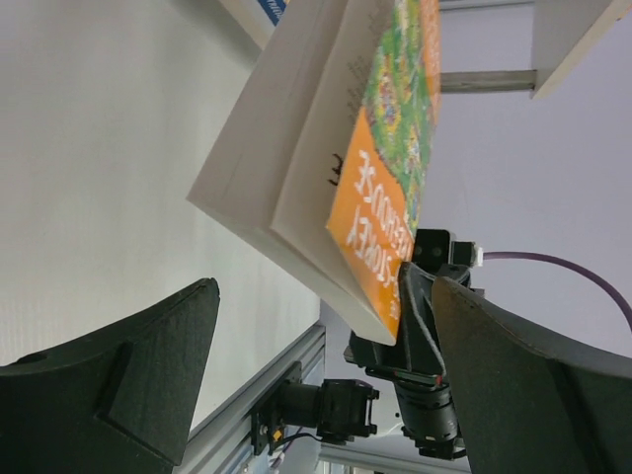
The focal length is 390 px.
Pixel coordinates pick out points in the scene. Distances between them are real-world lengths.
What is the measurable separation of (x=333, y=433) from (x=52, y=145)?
49.3cm

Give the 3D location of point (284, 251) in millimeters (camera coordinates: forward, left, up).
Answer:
(115, 11, -4)

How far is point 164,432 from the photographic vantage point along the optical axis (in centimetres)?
10.0

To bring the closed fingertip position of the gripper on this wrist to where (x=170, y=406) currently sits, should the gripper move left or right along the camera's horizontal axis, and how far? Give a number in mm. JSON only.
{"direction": "left", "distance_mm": 42}

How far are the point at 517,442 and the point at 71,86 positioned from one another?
0.277 metres

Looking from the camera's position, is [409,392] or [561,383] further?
[409,392]

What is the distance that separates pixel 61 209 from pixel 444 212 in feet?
2.427

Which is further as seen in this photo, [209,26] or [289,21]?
[209,26]

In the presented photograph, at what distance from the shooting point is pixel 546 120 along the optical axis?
775 millimetres

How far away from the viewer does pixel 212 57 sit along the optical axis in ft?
1.242

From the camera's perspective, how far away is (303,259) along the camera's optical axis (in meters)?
0.120

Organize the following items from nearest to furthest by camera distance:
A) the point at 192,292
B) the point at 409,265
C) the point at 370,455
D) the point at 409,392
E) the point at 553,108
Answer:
the point at 192,292, the point at 409,265, the point at 409,392, the point at 553,108, the point at 370,455

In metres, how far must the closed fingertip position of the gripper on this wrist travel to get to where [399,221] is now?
0.064

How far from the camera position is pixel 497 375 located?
9.1cm

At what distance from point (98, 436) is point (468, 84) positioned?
0.508 m

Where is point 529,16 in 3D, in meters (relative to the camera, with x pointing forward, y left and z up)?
(0.778, -0.426, 0.452)

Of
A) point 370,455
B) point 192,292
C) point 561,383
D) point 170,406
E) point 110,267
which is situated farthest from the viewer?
point 370,455

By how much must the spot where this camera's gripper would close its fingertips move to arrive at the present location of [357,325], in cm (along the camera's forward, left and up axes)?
(4.3, -1.7, -2.5)

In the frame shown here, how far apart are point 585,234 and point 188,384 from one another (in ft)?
2.819

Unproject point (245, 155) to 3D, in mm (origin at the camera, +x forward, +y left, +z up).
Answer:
(115, 23, 24)

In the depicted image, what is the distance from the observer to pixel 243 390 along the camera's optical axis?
0.494m

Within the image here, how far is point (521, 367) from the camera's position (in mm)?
79

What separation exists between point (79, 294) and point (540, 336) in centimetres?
25.7

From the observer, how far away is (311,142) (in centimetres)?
11.8

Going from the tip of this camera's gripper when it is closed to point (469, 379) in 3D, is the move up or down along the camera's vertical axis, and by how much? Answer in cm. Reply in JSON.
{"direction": "down", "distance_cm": 2.1}

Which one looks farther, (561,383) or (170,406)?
(170,406)

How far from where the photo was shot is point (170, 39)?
31.5cm
